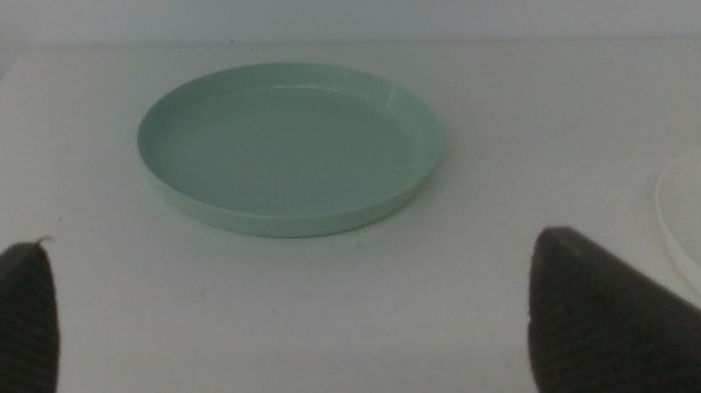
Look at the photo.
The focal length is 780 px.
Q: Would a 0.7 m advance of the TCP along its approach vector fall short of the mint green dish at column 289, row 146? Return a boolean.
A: False
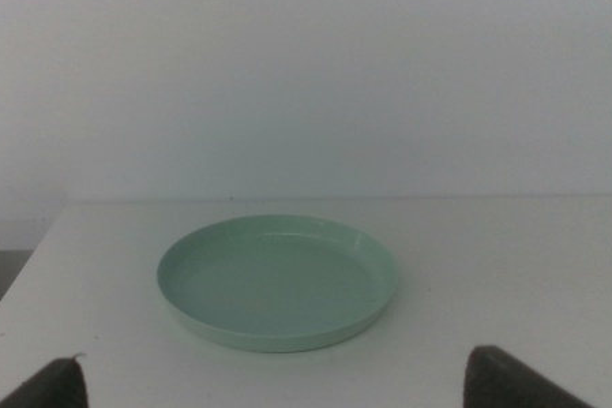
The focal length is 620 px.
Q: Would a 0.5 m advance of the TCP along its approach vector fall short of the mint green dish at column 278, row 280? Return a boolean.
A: False
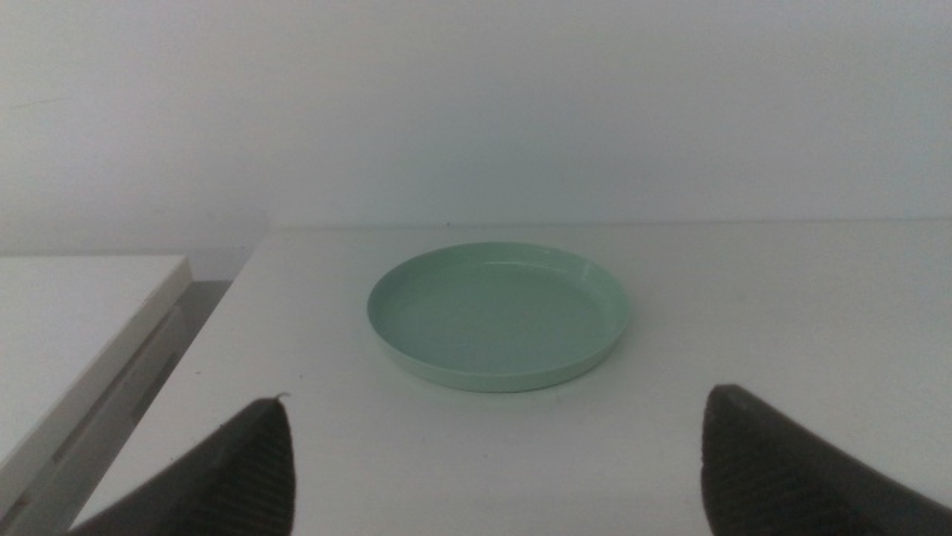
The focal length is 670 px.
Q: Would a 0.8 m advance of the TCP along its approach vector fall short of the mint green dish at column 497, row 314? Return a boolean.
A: False
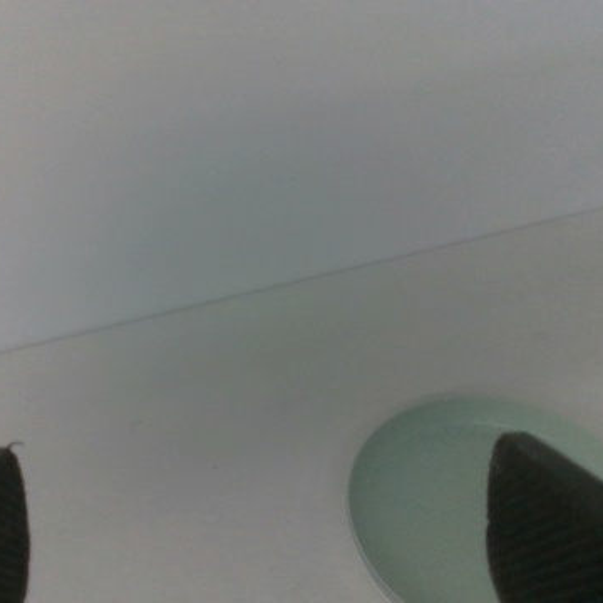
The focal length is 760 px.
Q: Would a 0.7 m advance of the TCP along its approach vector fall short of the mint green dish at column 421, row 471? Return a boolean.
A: False
